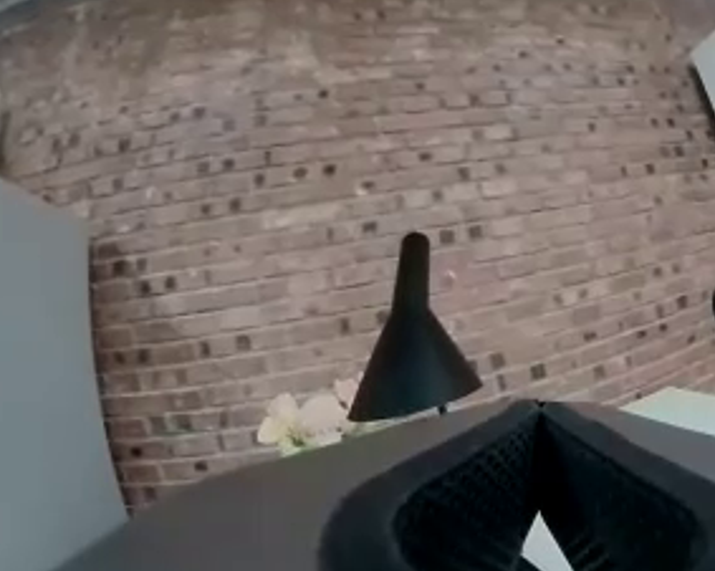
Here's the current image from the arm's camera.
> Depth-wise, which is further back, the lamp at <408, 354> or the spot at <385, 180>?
That would be the spot at <385, 180>.
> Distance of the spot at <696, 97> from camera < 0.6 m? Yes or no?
no
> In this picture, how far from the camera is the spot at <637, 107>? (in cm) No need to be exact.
Estimated at 99 cm.
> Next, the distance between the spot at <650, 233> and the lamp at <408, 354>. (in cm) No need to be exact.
That's roughly 104 cm.
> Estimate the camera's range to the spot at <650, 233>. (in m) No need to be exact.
Around 0.95 m.
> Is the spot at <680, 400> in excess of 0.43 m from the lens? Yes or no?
yes
